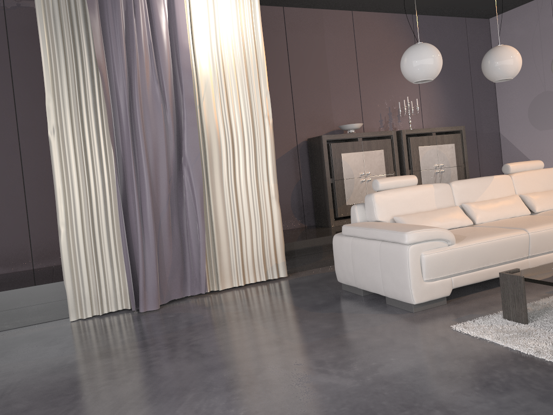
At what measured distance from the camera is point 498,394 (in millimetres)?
1928

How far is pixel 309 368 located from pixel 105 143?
2.48m

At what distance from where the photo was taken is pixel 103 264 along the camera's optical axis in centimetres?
383

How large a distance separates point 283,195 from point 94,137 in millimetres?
2539

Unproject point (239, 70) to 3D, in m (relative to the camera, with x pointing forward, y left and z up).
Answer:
(4.34, 0.34, 1.03)

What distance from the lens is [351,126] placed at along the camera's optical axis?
19.1ft

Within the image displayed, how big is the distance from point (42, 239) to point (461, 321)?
12.7 feet

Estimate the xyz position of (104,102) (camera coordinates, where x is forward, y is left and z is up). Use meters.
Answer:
(3.85, 1.39, 0.66)

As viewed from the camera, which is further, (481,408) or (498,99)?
(498,99)

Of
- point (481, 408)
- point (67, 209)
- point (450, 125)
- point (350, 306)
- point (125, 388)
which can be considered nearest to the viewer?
point (481, 408)

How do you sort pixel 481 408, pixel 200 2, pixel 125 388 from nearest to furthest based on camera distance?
1. pixel 481 408
2. pixel 125 388
3. pixel 200 2

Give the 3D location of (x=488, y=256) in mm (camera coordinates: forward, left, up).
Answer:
(3282, -1455, -501)

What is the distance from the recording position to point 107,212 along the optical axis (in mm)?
3850

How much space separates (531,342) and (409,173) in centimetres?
385

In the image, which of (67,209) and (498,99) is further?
(498,99)

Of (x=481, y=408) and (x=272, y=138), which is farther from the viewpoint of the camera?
(x=272, y=138)

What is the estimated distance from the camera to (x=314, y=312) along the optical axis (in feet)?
10.9

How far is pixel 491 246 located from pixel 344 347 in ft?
4.50

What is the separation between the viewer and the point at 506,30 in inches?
276

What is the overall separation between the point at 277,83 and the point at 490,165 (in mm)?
3648

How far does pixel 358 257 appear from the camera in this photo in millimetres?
3516

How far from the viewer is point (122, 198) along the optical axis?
12.5 feet

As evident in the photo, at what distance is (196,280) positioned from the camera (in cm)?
402
